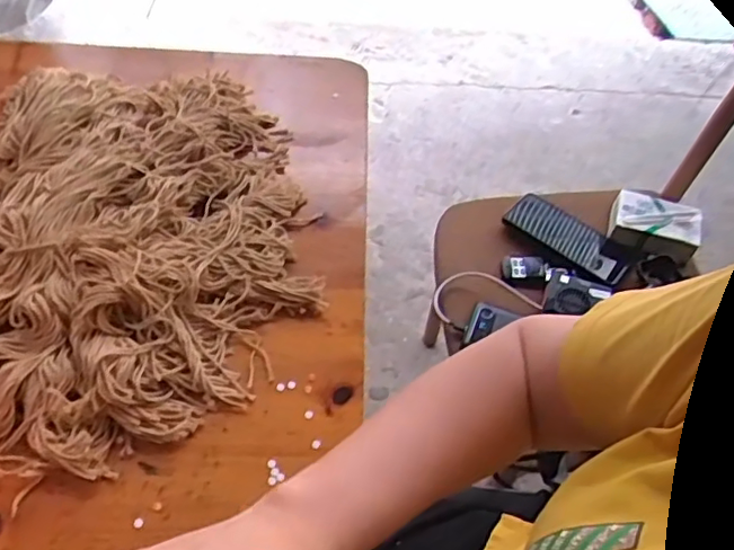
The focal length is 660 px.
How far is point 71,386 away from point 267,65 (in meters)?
0.331

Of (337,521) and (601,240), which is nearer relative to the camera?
(337,521)

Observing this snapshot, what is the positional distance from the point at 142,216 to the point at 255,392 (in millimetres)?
148

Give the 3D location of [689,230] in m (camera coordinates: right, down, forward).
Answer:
(0.413, -0.057, 0.841)

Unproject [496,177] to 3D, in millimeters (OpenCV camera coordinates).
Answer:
(291, -219, 1476)

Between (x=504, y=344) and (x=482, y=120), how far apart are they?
1.168m

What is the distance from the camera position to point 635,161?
1545 mm

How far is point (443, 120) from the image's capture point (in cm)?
151.5

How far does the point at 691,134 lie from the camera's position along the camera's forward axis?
1.617m

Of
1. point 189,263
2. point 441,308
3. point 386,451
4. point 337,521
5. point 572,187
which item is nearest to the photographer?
point 337,521

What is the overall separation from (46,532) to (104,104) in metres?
0.317

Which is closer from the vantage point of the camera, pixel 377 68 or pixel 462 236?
pixel 462 236

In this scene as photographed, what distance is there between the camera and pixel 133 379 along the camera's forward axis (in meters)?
0.420

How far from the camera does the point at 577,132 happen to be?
152.3 cm

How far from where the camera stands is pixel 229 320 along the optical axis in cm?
46.6

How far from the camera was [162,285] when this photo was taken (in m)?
0.444

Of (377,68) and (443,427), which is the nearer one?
(443,427)

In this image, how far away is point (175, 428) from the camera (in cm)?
42.3

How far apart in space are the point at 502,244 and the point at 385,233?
507mm

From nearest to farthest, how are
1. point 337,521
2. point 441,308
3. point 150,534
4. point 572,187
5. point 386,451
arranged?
1. point 337,521
2. point 386,451
3. point 150,534
4. point 441,308
5. point 572,187

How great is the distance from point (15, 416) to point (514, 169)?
123.9cm

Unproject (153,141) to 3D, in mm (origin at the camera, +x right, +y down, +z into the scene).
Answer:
(-165, -104, 510)

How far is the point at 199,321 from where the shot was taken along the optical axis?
1.495 feet
